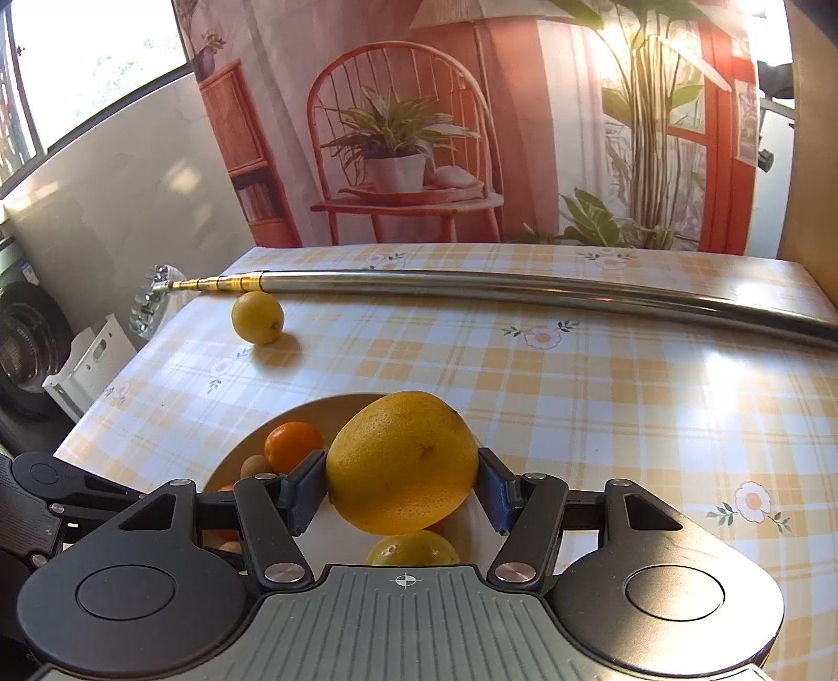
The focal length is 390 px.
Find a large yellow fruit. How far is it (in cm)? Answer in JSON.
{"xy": [400, 461], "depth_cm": 11.5}
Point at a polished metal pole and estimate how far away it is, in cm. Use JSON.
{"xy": [524, 291], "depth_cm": 34.5}
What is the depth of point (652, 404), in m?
0.24
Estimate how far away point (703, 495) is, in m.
0.18
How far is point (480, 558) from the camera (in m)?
0.19
